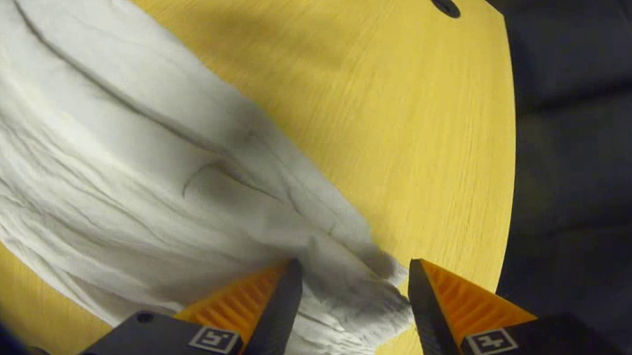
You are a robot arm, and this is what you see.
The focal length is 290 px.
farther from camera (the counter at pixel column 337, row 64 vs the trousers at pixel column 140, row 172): the counter
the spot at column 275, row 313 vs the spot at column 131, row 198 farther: the spot at column 131, row 198
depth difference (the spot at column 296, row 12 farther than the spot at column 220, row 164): 5 cm
